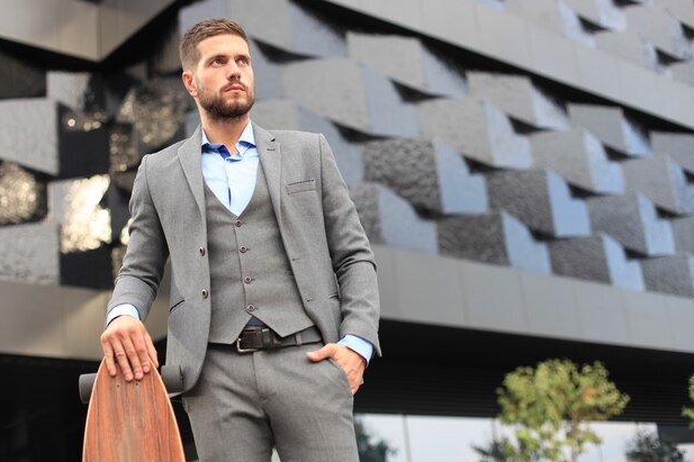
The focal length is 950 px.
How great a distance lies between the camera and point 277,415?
2605 mm

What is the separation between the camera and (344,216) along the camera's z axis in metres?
2.94

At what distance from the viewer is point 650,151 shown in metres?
20.2

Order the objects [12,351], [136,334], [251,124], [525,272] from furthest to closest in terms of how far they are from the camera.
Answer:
[525,272]
[12,351]
[251,124]
[136,334]

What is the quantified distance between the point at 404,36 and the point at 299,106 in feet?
10.2

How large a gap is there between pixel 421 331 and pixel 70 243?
17.5 ft

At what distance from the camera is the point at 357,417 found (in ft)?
49.0

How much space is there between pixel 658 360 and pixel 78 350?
11152 millimetres

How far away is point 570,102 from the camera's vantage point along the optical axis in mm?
18698

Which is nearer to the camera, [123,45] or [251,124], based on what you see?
[251,124]

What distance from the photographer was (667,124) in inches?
813

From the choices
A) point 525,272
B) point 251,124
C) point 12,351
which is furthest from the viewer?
point 525,272

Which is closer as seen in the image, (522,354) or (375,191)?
(375,191)

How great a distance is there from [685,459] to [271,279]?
1955 cm

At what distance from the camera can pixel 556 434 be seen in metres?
15.3

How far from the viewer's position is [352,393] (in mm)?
2697

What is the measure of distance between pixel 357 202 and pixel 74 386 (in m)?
5.72

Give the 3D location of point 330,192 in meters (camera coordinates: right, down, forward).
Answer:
(-0.05, -0.12, 2.97)

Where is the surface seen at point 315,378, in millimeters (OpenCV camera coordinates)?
(-86, 404, 2613)

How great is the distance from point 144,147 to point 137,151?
0.27m

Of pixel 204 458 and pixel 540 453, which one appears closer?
pixel 204 458

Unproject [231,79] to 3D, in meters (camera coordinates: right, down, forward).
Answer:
(-0.34, -0.45, 2.83)

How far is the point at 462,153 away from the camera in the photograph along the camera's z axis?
1549 centimetres
